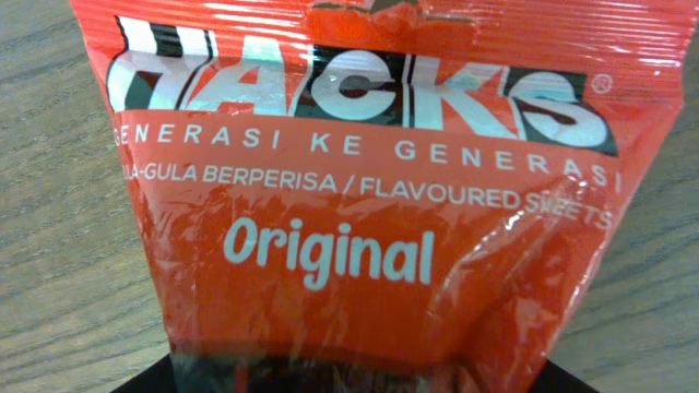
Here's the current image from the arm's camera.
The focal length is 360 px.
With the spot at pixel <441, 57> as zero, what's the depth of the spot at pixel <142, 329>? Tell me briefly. It's 2.5 centimetres deeper.
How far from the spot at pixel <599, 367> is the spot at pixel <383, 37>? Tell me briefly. Looks like 10.4 centimetres.
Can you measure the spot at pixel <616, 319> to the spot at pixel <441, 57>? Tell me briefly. They're about 8.3 centimetres apart.
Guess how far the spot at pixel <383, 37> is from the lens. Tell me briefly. Roughly 8.4 centimetres from the viewpoint.
